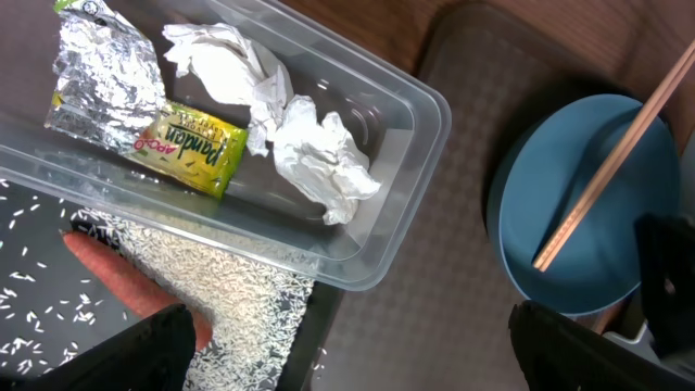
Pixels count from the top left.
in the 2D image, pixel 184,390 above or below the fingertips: below
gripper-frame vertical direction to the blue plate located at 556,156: down
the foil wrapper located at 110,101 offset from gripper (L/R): left 164mm
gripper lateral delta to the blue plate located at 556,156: right 204mm
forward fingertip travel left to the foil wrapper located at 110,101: 173mm
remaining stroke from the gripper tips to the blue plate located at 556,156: 258mm
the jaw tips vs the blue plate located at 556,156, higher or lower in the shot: lower
